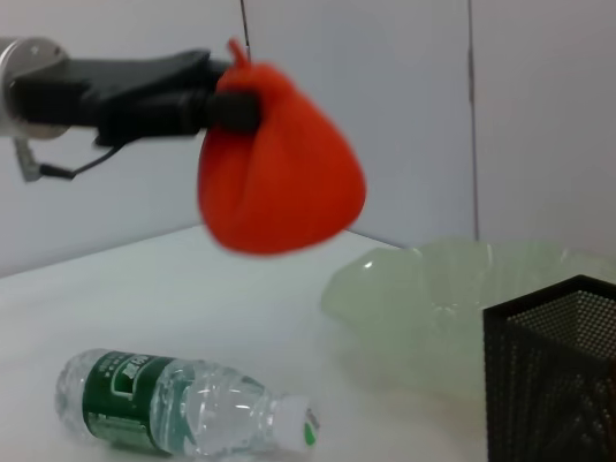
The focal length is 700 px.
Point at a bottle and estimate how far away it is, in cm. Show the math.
Location: (136, 401)
Opposite edges: (181, 454), (192, 361)
Apparent span = √((192 - 181)² + (454 - 361)²) = 94 px
Real span ≈ 5.7 cm
Depth = focal length × real span / apparent span = 700 × 5.7 / 94 = 42.4 cm
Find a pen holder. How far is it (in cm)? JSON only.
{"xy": [550, 339], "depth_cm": 31.3}
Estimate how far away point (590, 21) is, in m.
0.518
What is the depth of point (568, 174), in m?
0.572
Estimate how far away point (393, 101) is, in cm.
73.3
